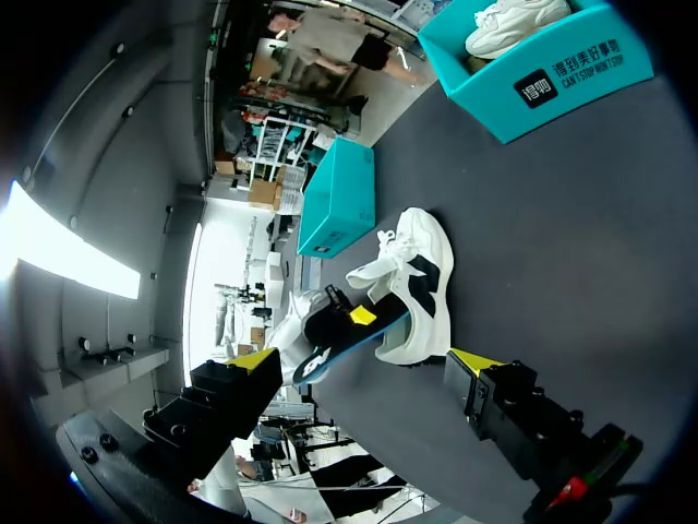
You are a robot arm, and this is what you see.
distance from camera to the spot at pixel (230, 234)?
4.38 m
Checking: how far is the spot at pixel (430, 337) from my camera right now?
0.34 m
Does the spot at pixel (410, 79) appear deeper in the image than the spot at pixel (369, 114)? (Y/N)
N
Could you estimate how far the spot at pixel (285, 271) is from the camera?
2.08 m
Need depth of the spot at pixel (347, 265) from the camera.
0.78 m
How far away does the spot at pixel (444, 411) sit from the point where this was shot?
0.34 m
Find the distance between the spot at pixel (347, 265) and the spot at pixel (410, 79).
2.53 m
